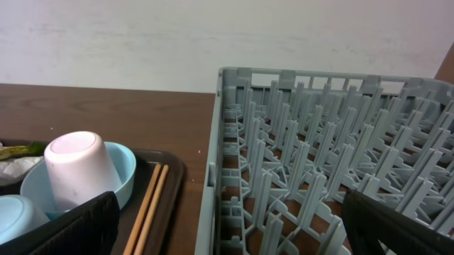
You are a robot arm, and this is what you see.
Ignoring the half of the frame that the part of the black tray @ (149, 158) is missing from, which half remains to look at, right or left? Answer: left
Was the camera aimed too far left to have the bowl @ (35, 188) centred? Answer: no
